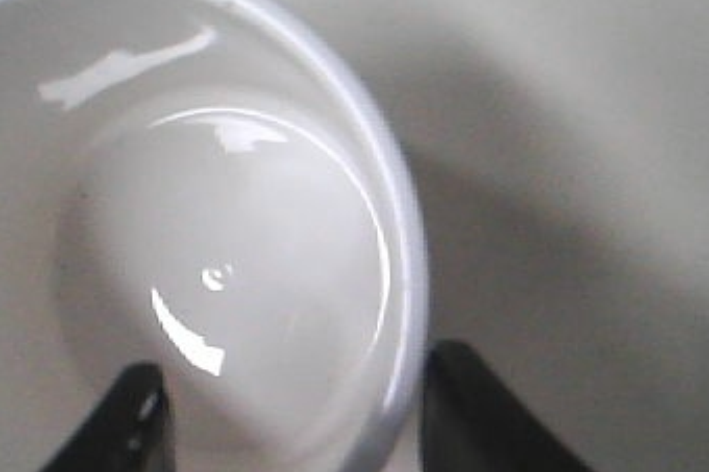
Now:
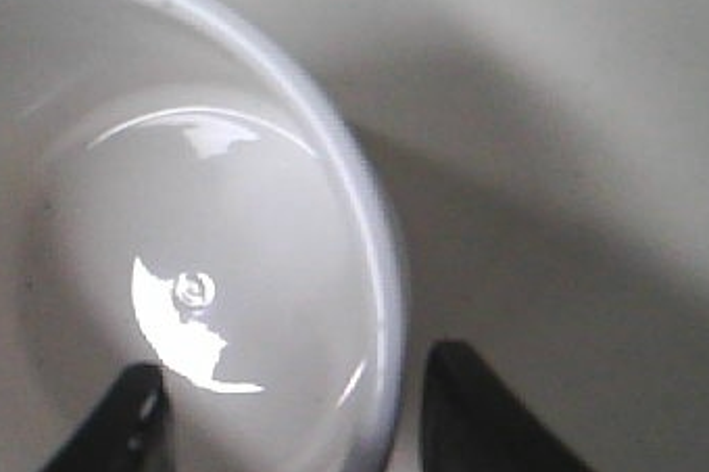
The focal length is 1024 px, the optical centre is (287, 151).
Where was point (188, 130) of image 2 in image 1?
[217, 129]
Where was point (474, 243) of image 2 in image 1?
[476, 240]
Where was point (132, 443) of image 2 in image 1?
on the gripper
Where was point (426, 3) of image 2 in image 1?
[438, 21]
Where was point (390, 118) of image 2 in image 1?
[403, 124]
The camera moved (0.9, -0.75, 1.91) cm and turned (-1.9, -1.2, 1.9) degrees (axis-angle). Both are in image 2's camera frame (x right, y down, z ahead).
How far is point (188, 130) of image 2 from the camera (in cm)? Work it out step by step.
In image 1: (217, 129)
Lens distortion: small
Corrected for the turn = (217, 129) rotated by (1.9, 1.2, -1.9) degrees = (237, 97)
Disparity in x = 237 - 188 = 49 px
Pixels from centre = 237 - 287 = -50 px
Depth = (focal length * move right - pixels from centre * move ahead) / disparity = (1024 * 0.9 - (-50) * 1.91) / 49 = (921.6 - (-95.5)) / 49 = 1017.1 / 49 = 20.8 cm
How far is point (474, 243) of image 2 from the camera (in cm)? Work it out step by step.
In image 1: (476, 240)
Lens distortion: small
Corrected for the turn = (476, 240) rotated by (1.9, 1.2, -1.9) degrees = (500, 199)
Disparity in y = 199 - 243 = -44 px
Pixels from centre = 199 - 151 = 48 px
Depth = (focal length * move down - pixels from centre * move ahead) / disparity = (1024 * (-0.75) - 48 * 1.91) / (-44) = (-768 - 91.68) / (-44) = -859.68 / (-44) = 19.5 cm
